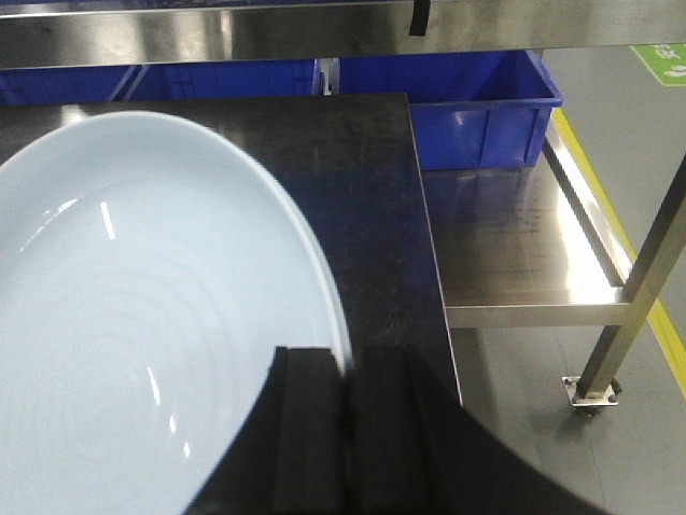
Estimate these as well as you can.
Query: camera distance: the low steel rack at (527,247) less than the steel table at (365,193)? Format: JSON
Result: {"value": false}
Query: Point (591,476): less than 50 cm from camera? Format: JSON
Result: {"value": false}
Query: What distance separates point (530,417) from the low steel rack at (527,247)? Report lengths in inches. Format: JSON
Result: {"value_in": 17.8}
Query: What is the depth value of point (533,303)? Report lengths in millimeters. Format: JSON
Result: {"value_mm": 948}
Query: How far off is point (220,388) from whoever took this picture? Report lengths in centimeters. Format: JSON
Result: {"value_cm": 15.4}
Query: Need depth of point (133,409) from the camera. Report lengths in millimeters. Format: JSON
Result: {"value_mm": 159}
